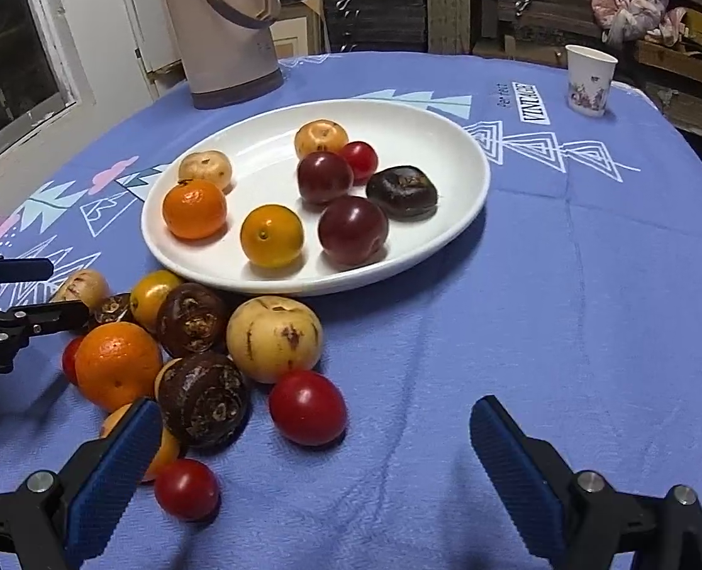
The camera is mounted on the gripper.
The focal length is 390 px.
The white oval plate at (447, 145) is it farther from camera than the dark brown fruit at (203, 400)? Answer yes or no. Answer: yes
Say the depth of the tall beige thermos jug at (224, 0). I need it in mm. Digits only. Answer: 403
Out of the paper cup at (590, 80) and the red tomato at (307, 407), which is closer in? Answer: red tomato
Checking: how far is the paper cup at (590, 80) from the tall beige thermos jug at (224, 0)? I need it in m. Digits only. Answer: 0.489
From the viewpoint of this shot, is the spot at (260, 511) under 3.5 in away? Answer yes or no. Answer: no
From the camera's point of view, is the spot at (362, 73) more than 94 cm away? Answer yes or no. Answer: no
